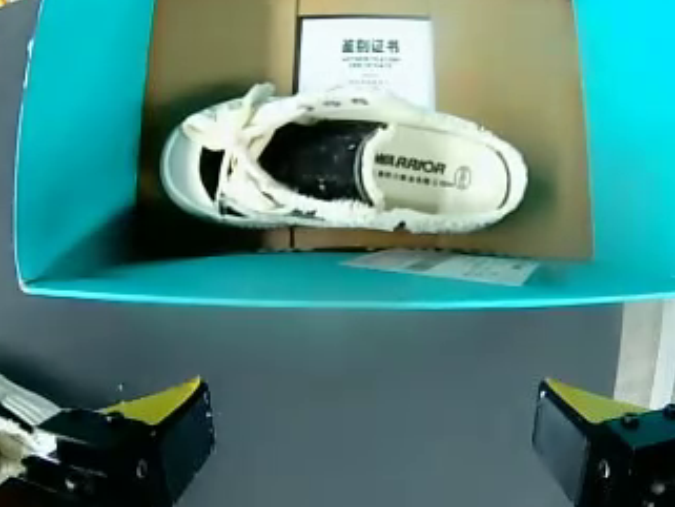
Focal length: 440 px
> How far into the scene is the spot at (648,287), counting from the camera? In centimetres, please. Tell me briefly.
I'd estimate 19.8 centimetres.
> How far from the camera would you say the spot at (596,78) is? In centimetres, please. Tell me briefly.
About 29.7 centimetres from the camera.
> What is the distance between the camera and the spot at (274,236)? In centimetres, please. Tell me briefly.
The spot at (274,236) sits about 34.7 centimetres away.
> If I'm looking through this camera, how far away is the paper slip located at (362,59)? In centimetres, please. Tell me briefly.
It's 33.8 centimetres away.
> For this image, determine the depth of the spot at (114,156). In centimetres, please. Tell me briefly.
31.3 centimetres or so.
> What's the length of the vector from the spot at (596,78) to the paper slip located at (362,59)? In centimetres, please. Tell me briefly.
Somewhere around 19.6 centimetres.
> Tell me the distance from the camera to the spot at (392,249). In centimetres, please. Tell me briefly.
The camera is 34.3 centimetres from the spot at (392,249).
